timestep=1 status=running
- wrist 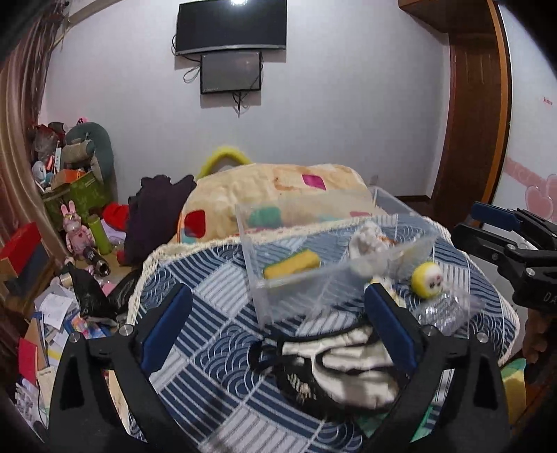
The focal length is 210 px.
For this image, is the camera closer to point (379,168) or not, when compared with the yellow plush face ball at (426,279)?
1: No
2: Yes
1
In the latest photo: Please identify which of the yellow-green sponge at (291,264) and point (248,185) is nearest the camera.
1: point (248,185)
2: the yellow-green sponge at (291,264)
2
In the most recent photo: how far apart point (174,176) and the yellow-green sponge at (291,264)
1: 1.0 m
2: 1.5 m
2
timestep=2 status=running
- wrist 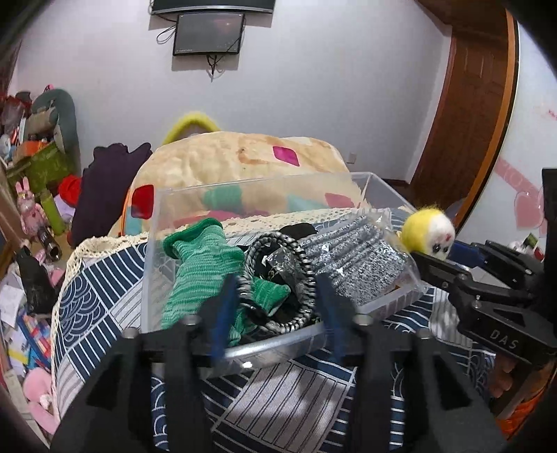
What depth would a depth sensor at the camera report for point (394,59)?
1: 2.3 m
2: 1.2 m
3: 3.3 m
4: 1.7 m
2
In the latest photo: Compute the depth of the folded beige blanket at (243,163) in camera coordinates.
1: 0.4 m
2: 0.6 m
2
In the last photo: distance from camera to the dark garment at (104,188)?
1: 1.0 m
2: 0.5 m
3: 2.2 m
2
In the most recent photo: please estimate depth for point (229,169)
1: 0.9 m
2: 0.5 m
2
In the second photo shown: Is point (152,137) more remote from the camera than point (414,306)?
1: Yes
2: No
1
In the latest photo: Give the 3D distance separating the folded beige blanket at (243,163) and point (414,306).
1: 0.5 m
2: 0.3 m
1
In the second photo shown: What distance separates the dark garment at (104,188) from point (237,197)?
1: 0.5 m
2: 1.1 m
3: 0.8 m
1
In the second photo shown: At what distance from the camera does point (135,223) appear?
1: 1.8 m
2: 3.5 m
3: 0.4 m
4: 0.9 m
3
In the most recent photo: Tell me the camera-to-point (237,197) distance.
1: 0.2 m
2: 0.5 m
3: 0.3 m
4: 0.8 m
1
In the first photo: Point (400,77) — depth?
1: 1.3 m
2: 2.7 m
1
